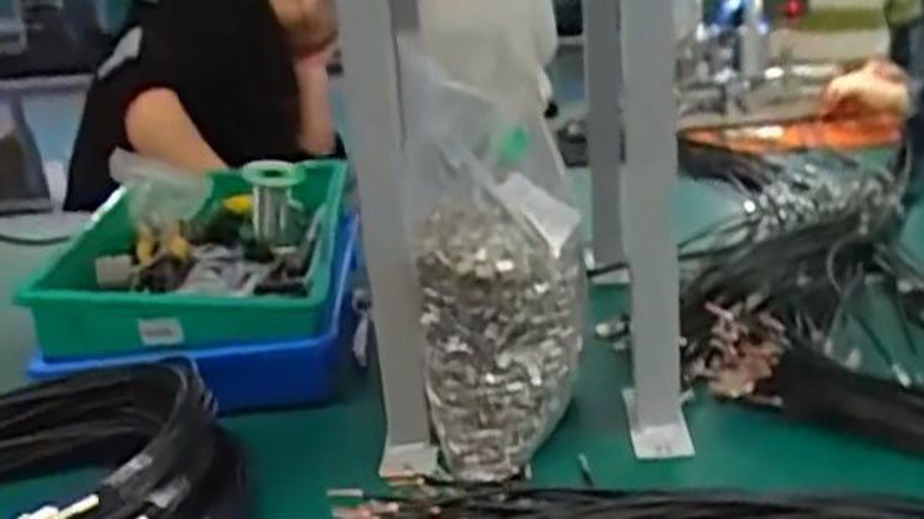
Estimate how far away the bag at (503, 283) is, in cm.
68.5
